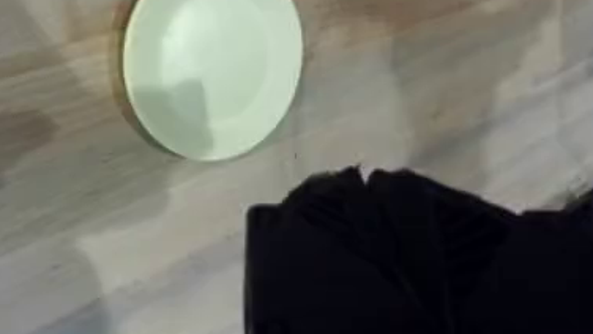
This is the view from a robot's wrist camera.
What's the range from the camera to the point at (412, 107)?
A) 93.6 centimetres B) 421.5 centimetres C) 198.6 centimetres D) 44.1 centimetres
D
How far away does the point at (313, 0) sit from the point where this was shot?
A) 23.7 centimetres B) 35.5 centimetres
B
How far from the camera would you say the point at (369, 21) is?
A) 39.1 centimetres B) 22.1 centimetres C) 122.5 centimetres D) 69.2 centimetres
A
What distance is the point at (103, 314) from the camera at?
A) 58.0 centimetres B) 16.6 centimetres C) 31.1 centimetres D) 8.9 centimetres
C
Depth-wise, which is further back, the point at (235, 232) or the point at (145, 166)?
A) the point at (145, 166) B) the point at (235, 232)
B
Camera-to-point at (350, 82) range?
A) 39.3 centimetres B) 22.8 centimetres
A
